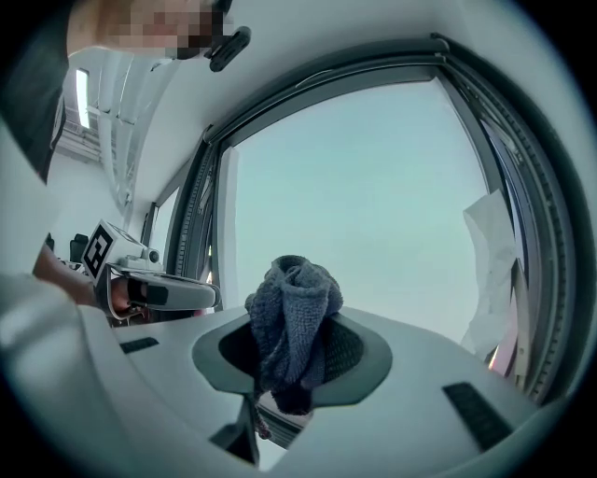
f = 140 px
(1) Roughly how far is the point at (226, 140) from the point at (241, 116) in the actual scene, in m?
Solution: 0.156
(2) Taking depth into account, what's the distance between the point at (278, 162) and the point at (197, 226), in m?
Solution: 0.352
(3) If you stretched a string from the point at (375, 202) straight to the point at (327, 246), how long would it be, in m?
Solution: 0.139
